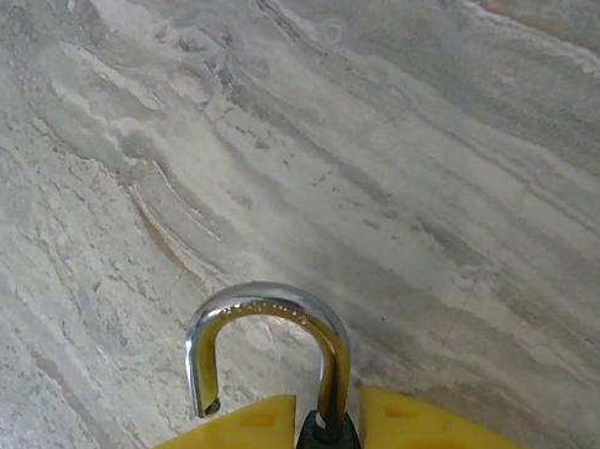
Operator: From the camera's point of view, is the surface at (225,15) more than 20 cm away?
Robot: No.
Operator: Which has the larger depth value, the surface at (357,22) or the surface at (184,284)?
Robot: The surface at (184,284).
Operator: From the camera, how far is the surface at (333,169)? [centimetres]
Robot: 9.4 cm.
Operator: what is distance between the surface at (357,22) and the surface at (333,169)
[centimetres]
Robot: 2.7 cm.
